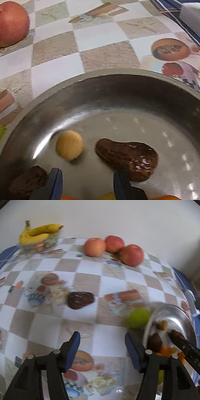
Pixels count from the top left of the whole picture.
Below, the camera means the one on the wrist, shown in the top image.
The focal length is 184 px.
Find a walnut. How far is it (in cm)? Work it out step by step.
Pixel: (69, 144)
Endpoints: (57, 136), (81, 153)
Size in the image = √((81 - 57)² + (153 - 136)²) = 29 px
True size ≈ 2.8 cm
Depth = focal length × true size / size in the image = 184 × 2.8 / 29 = 17.8 cm
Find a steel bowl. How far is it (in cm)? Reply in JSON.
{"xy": [192, 112], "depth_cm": 15.1}
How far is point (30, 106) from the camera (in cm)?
17.2
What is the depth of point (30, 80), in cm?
21.9
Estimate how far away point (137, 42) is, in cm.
20.9
